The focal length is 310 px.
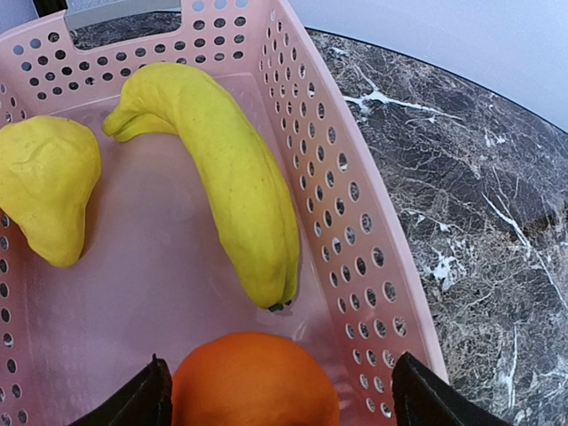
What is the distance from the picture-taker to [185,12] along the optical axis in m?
0.169

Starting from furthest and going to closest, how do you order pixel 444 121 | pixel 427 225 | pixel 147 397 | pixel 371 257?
pixel 444 121 → pixel 427 225 → pixel 371 257 → pixel 147 397

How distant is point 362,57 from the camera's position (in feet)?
0.909

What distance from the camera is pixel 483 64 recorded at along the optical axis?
0.309 m

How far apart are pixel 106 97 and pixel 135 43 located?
0.053 meters

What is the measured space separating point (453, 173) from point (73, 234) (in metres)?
0.290

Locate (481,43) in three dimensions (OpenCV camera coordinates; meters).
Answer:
(0.259, -0.216, 0.280)

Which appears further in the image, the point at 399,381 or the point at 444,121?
the point at 444,121

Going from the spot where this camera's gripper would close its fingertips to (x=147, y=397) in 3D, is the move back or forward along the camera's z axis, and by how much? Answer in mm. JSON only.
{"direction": "back", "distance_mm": 20}

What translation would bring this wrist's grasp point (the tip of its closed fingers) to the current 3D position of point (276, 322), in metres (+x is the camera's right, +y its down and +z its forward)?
(-0.002, 0.007, 0.074)

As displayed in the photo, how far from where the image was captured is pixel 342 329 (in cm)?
15.6

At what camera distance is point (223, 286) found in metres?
0.169

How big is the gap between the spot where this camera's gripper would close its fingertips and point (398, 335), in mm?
50

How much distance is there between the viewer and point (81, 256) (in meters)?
0.161

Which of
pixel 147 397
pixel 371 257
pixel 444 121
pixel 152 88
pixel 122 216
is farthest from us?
pixel 444 121

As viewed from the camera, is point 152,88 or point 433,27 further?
point 433,27

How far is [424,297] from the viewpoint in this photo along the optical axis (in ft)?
0.329

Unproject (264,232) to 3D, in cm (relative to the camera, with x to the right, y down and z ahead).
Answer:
(-0.5, 0.8, 12.7)

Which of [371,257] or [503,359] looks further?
[503,359]

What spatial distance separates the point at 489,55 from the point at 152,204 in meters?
0.425

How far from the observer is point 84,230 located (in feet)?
0.510

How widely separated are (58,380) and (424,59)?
48.3 cm

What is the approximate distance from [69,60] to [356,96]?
23.7 cm

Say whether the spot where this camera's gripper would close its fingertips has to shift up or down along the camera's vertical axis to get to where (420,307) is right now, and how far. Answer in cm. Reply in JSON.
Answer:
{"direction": "up", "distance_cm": 2.0}

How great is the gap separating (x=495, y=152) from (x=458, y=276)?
0.162 meters

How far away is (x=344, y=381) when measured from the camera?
0.510 ft

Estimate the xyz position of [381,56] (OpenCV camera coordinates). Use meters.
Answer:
(0.113, -0.170, 0.285)
